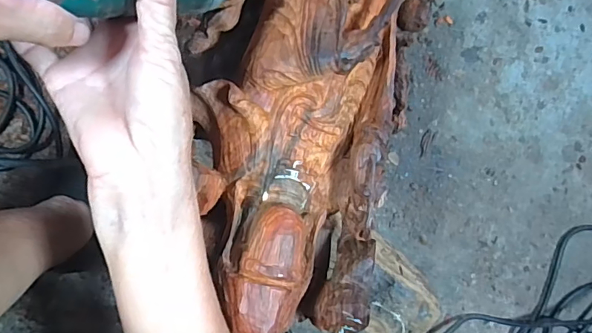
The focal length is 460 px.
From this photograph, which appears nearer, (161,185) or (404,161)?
(161,185)

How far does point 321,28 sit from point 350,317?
219 mm

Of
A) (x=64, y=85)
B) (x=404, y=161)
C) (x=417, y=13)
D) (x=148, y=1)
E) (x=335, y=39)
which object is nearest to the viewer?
(x=148, y=1)

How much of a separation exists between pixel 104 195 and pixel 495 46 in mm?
507

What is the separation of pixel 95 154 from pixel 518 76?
0.522m

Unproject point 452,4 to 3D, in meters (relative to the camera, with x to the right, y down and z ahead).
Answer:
(0.201, -0.206, 0.568)

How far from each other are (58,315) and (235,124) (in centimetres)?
35.0

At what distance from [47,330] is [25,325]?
25 mm

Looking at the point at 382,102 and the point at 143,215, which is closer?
the point at 143,215

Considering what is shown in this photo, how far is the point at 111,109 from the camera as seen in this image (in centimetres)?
27.3

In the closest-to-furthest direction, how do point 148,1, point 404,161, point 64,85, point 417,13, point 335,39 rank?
point 148,1 → point 64,85 → point 335,39 → point 417,13 → point 404,161

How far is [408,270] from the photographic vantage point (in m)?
0.482

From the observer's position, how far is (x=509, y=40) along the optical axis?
0.576 metres

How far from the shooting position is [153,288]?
280mm

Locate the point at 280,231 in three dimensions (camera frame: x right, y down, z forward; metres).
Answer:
(-0.010, 0.046, 0.333)

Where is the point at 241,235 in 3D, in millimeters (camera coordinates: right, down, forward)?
(-39, 50, 346)

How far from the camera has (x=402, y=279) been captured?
465 mm

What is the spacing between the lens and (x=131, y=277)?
27.7cm

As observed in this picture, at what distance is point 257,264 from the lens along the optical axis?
327 mm

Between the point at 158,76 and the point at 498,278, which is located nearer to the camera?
the point at 158,76

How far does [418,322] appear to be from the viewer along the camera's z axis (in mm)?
465

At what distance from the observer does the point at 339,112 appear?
0.354 metres

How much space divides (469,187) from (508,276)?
131 mm
